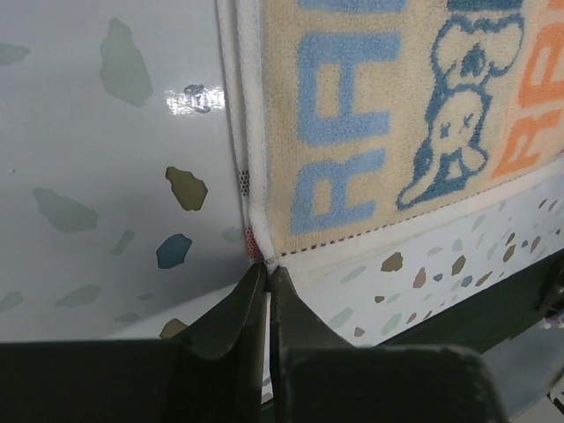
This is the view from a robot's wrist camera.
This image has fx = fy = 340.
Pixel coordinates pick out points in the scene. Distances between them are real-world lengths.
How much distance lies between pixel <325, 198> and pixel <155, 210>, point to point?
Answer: 6.5 centimetres
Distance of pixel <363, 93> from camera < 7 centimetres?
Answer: Nope
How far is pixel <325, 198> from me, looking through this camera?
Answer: 14.1 centimetres
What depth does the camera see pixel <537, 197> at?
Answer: 25.9 centimetres
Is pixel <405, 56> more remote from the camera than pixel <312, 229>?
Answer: Nope
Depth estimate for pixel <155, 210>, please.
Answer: 11.6 centimetres
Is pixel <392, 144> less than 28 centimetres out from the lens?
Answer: Yep
